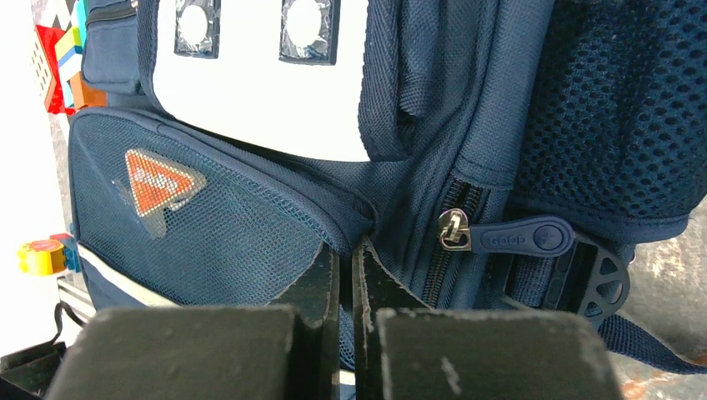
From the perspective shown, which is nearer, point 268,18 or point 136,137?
point 268,18

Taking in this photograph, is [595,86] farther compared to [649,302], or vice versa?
[649,302]

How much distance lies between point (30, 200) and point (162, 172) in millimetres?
666

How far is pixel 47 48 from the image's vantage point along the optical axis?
1.523ft

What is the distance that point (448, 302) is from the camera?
0.14 metres

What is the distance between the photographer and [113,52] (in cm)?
19.8

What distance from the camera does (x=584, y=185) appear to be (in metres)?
0.12

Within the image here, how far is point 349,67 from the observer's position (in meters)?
0.12

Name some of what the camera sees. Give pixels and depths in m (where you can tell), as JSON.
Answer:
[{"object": "triangular logo", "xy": [158, 182], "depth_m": 0.173}, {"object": "mesh pocket", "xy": [225, 233]}]

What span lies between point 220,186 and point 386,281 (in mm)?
90

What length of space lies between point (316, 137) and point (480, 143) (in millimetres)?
56

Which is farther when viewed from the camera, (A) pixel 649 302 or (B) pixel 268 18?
(A) pixel 649 302

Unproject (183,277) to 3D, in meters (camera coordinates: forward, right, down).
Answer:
(0.182, -0.085, 0.038)

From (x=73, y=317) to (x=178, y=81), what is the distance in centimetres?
64.7

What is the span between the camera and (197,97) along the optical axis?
153mm

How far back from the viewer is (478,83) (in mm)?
119

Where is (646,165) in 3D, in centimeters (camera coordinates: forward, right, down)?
(11.0, 9.1, -1.1)

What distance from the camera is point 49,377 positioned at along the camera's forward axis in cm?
39.1
